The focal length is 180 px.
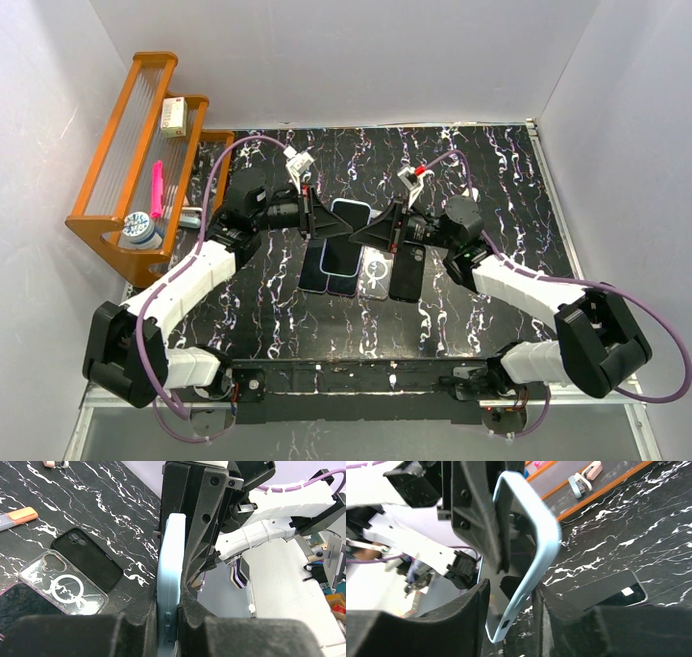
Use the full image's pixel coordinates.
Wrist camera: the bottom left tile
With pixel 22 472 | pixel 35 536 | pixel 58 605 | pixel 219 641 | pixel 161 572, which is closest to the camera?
pixel 219 641

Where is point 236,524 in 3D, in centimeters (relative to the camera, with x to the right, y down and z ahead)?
(11.3, -6.1, 29.7)

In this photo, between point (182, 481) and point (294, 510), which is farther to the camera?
point (294, 510)

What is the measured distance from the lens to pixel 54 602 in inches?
11.90

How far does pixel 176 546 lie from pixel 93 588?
0.324m

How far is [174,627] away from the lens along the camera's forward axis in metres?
0.096

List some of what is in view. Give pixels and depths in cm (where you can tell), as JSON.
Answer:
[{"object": "black-backed phone", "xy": [88, 559], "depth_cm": 37.9}, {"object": "clear case", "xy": [62, 584]}]

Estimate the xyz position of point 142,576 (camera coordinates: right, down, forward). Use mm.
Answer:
(-71, 43, 470)

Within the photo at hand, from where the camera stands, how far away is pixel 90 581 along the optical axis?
363 millimetres

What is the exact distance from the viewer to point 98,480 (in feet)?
1.635

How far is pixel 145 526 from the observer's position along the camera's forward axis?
56.0 centimetres

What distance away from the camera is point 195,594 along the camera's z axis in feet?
1.964

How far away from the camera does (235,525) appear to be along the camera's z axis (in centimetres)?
29.8

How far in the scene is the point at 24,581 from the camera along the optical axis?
28.8 cm

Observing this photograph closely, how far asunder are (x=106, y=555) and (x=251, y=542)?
1.192 feet

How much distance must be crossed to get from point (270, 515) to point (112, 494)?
0.418 metres

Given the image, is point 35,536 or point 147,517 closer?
point 35,536

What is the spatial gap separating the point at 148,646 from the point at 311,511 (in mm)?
427
